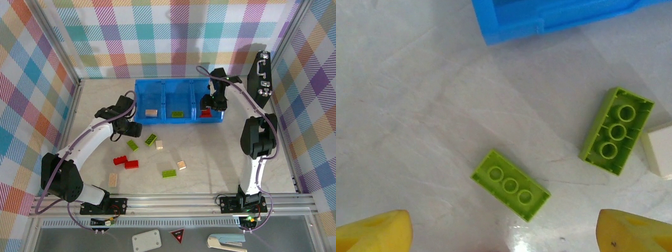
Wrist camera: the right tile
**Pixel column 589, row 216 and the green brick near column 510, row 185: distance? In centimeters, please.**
8 centimeters

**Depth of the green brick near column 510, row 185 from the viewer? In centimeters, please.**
21 centimeters

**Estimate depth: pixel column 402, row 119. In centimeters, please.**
22 centimeters

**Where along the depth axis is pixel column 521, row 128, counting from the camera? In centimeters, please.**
22 centimeters

